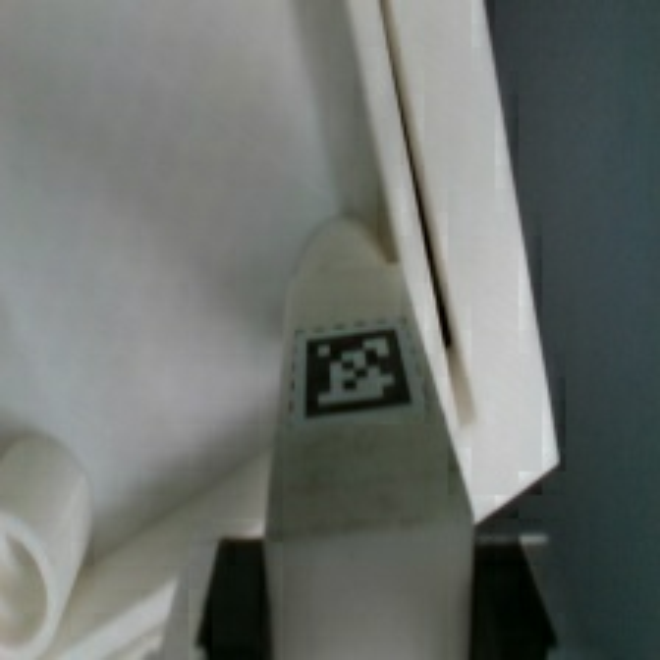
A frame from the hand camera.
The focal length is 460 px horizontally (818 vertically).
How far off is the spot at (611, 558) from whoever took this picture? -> About 18.7 centimeters.
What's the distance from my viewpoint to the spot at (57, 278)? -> Estimated at 15.1 centimeters.
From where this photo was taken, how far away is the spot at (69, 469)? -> The spot at (69, 469) sits about 15.1 centimeters away.
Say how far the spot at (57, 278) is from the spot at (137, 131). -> 4.0 centimeters or so.
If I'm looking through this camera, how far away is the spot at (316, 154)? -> 14.4 centimeters, roughly.
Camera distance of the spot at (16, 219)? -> 14.6 centimeters.
